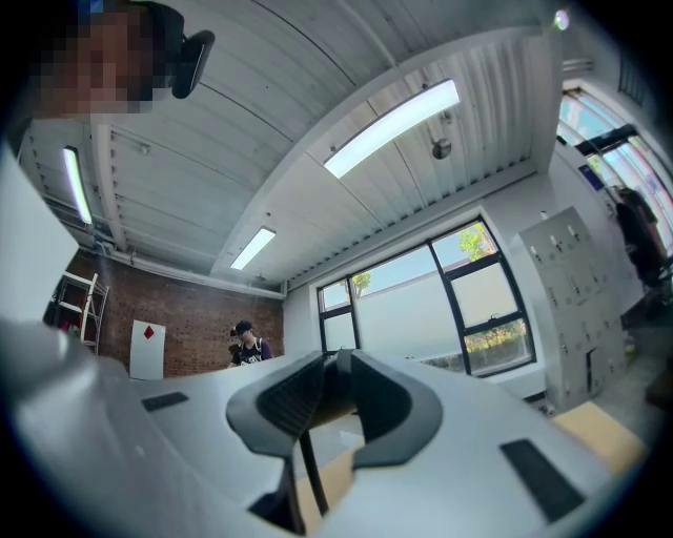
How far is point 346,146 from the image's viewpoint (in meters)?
0.98

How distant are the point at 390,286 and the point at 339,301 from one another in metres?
1.14

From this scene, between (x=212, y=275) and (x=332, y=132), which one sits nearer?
(x=332, y=132)

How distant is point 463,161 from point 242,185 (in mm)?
2616

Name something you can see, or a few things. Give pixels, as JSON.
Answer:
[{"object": "person", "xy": [244, 343]}, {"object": "stem", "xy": [312, 473]}]

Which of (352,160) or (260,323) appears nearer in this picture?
(352,160)

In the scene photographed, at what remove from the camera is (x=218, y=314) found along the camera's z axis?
2.74 m

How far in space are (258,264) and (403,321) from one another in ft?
9.51

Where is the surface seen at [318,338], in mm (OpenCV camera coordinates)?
(-446, 1395, 3216)

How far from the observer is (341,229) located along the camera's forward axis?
2420 millimetres

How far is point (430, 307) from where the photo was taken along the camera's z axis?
6.969 ft

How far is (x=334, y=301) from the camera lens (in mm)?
3353

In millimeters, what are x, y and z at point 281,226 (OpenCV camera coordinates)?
(-837, -683, 2169)

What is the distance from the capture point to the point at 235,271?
310.6cm

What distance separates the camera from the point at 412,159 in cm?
141.7

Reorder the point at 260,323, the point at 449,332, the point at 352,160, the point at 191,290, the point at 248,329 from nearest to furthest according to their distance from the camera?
the point at 352,160 → the point at 248,329 → the point at 449,332 → the point at 191,290 → the point at 260,323

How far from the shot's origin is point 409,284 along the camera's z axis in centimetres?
242.2

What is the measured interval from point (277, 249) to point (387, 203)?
194.2 centimetres
